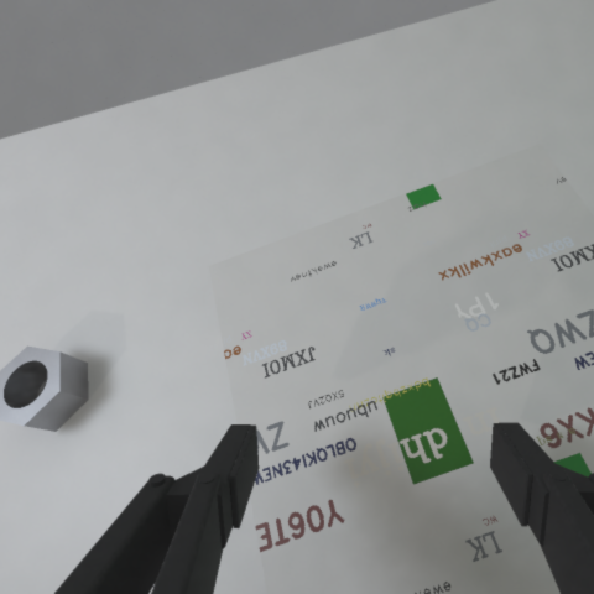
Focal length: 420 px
Q1. What's the approach-axis offset to the nut from the fingertips? Give it in metres.
A1. 0.067

Q2. How much must you move, and which ways, to put your fingers on the spot at (548, 26)? Give it in metres. Positive means left and up and forward.
A2. (-0.128, 0.210, 0.178)

Q3. In this image, is the spot at (84, 433) less than 0.07 m from the tips of the fingers?
A3. no

Q4. Determine the left-right offset of the nut from the fingertips. Give it in metres. Count left as positive.
A4. 0.186

Q5. how far the spot at (475, 157) from gripper fingers
Give it in metres.
A5. 0.180

